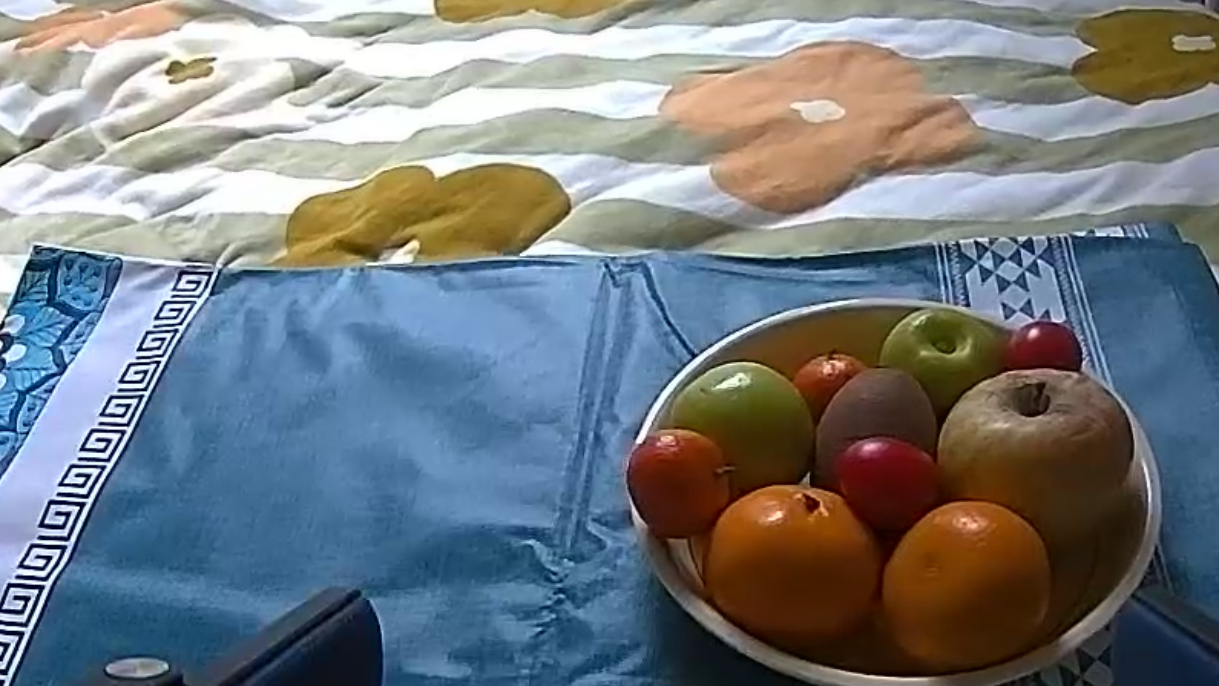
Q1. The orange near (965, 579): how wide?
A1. Roughly 6cm.

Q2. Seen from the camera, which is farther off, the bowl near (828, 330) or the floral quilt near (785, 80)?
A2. The floral quilt.

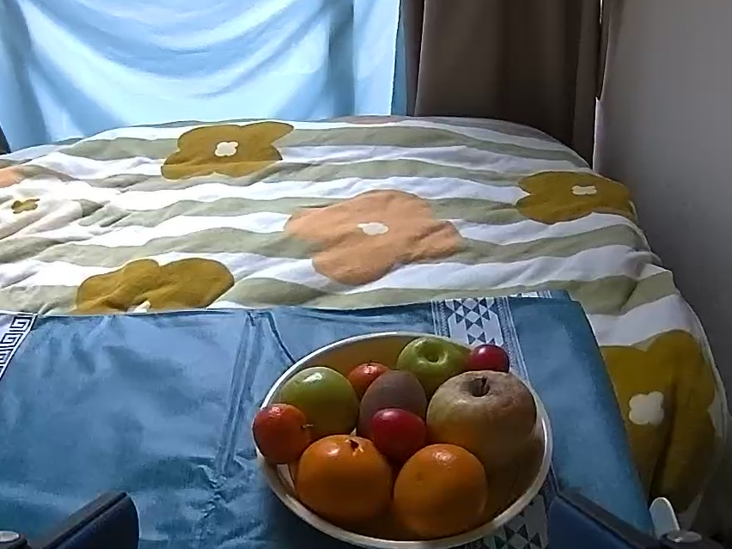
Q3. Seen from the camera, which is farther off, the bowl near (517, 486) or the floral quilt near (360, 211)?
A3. The floral quilt.

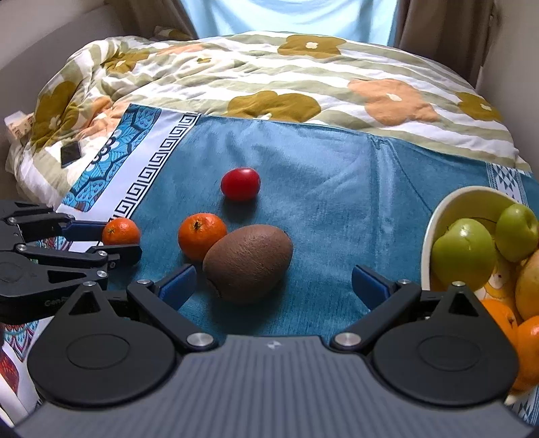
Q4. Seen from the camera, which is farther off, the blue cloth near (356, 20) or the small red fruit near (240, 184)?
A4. The blue cloth.

